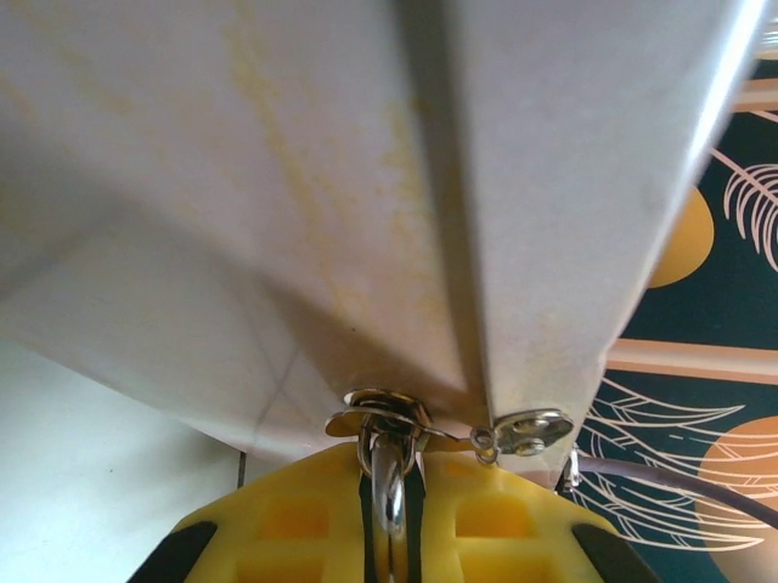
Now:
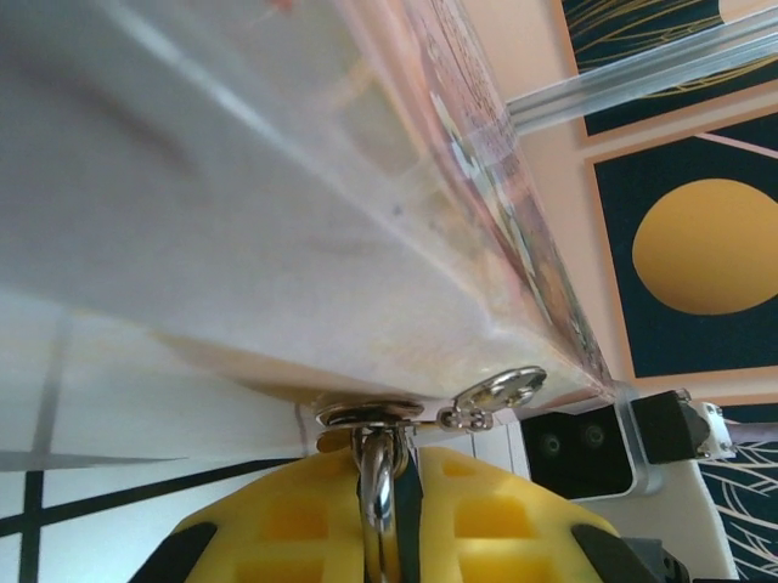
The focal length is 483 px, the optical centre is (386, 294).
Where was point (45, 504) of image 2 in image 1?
out of view
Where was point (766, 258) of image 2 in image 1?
[681, 245]
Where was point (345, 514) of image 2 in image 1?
on the gripper
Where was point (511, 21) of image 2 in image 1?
out of view
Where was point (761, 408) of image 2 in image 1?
[640, 376]
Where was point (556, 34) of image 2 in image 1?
out of view
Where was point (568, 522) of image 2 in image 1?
on the gripper
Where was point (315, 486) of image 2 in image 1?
on the gripper
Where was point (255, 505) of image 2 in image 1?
on the gripper
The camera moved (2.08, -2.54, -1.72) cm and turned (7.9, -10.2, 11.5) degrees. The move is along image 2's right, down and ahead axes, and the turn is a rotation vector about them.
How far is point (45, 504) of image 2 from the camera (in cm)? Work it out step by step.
Match in image 1: out of view, so can't triangulate
Estimated depth ≈ 10.9 cm
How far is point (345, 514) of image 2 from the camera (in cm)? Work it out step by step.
Match in image 1: it moves with the camera, so can't triangulate
Estimated depth ≈ 6.7 cm
